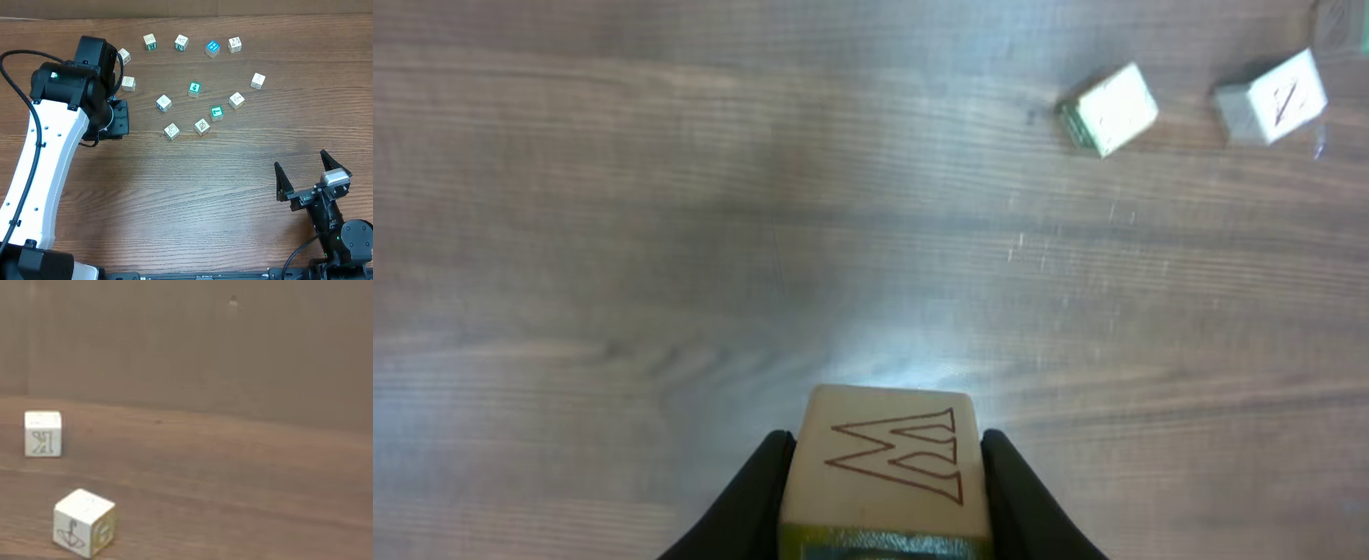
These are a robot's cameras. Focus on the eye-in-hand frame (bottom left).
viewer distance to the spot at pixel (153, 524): 44.8 centimetres.
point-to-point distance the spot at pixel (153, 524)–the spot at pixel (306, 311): 25.3 centimetres.
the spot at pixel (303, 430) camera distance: 62.5 centimetres.
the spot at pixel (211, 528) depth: 45.6 centimetres.
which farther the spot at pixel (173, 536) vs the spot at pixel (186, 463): The spot at pixel (186, 463).
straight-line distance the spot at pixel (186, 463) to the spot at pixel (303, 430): 14.0 centimetres.
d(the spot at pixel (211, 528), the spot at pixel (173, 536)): 3.1 centimetres.
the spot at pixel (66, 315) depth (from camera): 59.5 centimetres.
